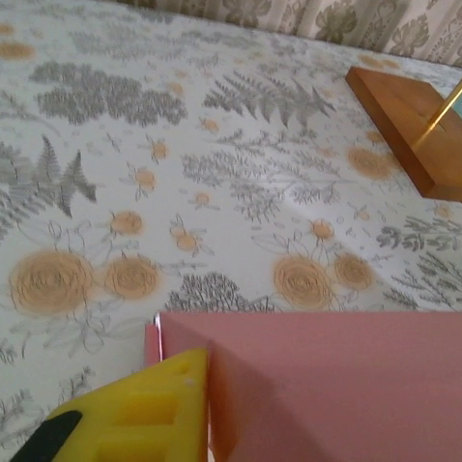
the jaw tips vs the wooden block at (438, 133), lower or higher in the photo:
Lower.
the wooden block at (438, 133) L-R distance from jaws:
Right: 0.230 m.
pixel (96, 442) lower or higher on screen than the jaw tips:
Lower.
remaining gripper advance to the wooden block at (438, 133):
0.333 m.
